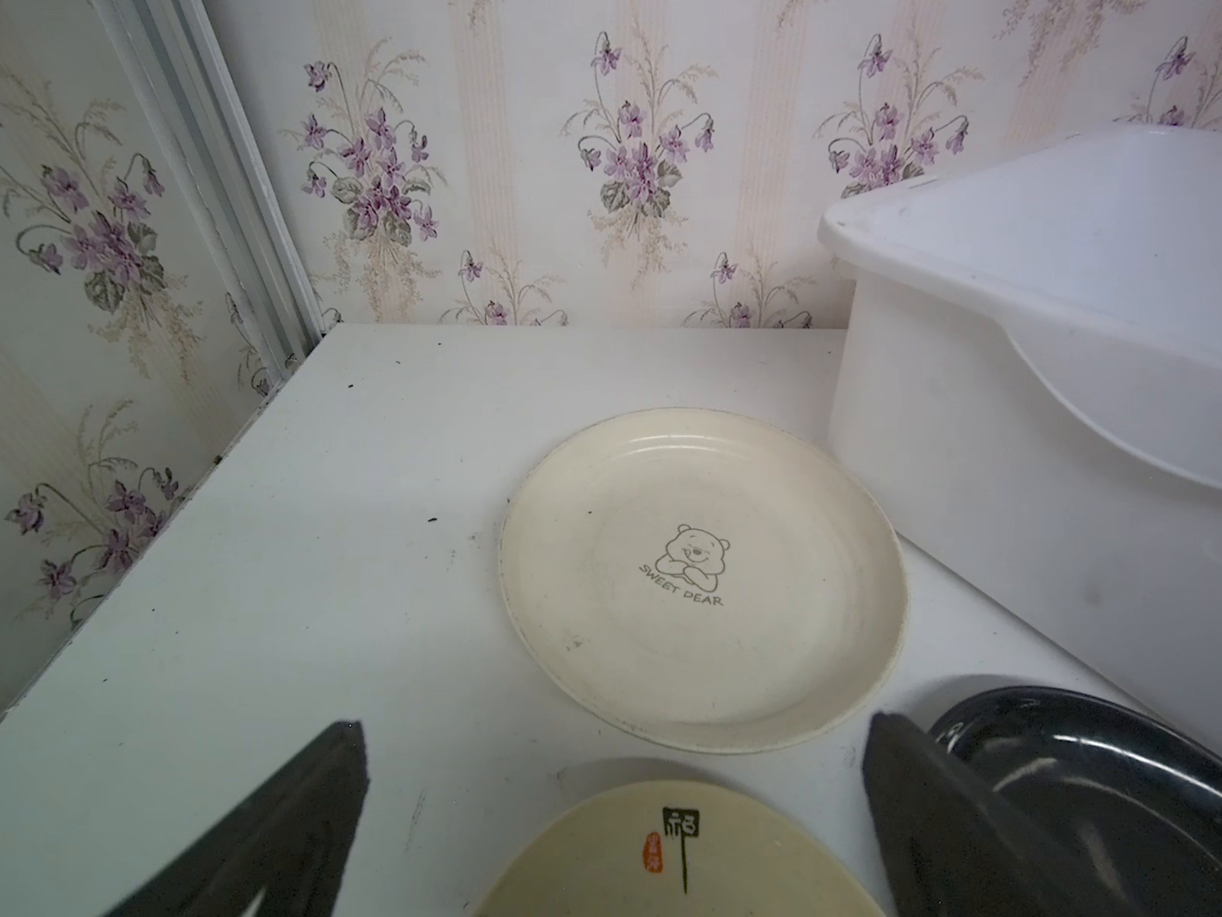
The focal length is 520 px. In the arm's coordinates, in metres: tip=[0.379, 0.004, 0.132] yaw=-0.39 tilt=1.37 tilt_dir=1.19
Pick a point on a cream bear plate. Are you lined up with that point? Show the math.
Cream bear plate: at (696, 578)
Where the gripper would land if lowered straight down: below the picture
Offset right in the picture ≈ 0.039 m
Offset up in the picture ≈ 0.133 m
Picture right, in the arm's axes = (cos(yaw), sin(yaw)) = (cos(-0.39), sin(-0.39)) = (0.925, -0.380)
Picture up, in the arm's axes = (-sin(yaw), cos(yaw)) = (0.380, 0.925)
Move = offset right × picture right + offset up × picture up = 0.039 × (0.925, -0.380) + 0.133 × (0.380, 0.925) = (0.087, 0.108) m
Target = tip + move = (0.379, 0.004) + (0.087, 0.108) = (0.466, 0.112) m
Length of the move = √(0.087² + 0.108²) = 0.139 m
Lined up (within 0.02 m)? 0.139 ≥ 0.02, so no
